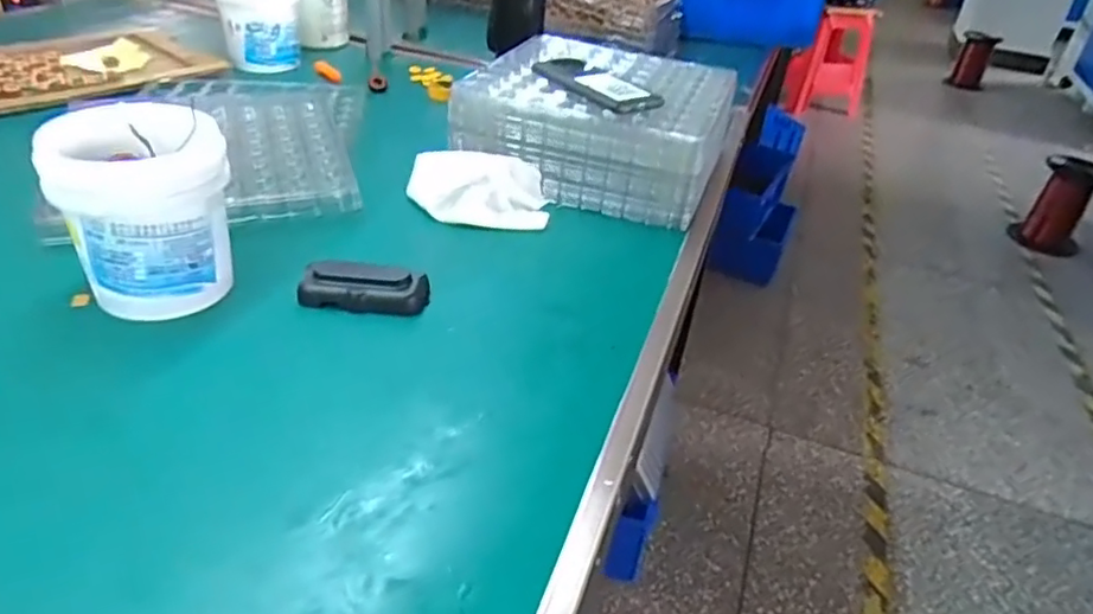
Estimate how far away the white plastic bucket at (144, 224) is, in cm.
58.0
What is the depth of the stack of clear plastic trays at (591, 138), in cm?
88.8
